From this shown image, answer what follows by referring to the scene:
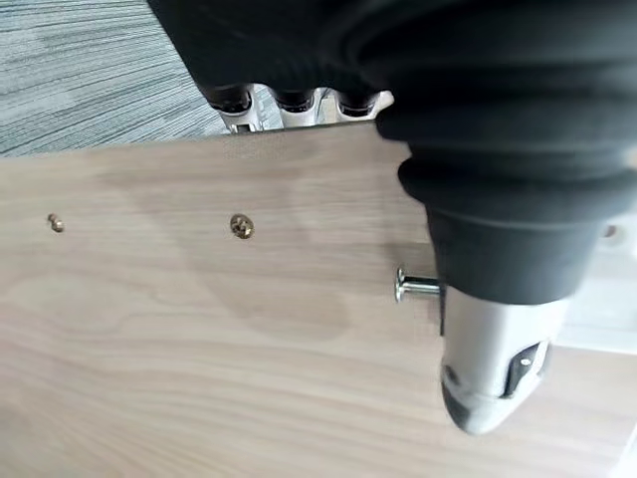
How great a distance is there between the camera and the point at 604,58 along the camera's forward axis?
3.9 centimetres

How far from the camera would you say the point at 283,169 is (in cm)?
9.7

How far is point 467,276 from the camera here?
0.200 ft

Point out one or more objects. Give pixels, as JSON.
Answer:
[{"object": "metal knob", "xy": [413, 287]}]

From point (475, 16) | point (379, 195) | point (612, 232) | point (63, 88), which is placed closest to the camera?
point (475, 16)

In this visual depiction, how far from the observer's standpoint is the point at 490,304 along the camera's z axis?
61mm

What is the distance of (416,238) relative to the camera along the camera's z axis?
8.9 cm

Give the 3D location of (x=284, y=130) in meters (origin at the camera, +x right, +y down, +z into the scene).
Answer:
(-0.012, -0.036, 0.090)

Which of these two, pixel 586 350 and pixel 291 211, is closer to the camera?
pixel 586 350

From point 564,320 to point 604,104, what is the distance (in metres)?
0.056

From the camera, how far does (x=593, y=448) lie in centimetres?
9.7

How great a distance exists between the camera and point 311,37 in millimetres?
57

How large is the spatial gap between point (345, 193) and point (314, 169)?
0.012 m

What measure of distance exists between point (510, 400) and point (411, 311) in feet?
0.123

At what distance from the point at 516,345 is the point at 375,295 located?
4.9 centimetres

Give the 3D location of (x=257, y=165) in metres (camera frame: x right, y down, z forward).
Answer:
(-0.023, -0.029, 0.101)

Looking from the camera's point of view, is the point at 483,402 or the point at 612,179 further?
the point at 483,402

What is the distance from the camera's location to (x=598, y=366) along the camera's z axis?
0.081m
